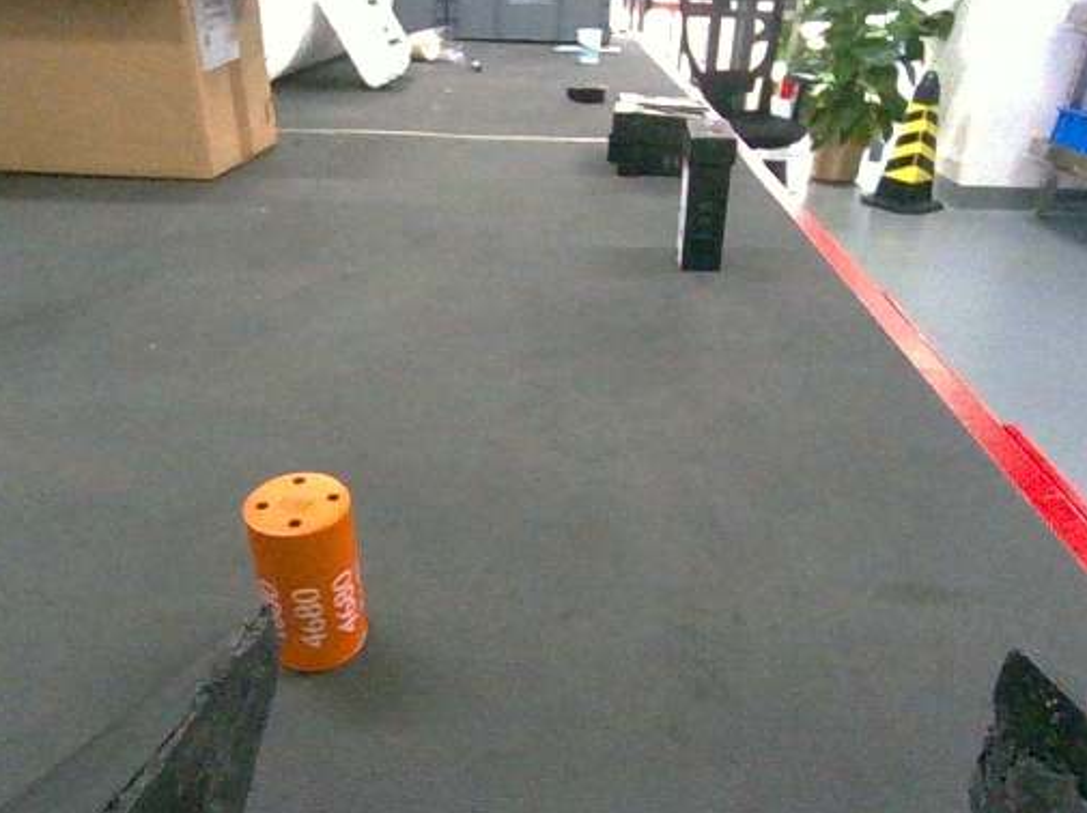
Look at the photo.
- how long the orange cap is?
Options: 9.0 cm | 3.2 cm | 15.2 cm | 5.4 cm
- 9.0 cm
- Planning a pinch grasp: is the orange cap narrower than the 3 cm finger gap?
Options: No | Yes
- No
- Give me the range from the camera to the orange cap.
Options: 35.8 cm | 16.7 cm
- 35.8 cm
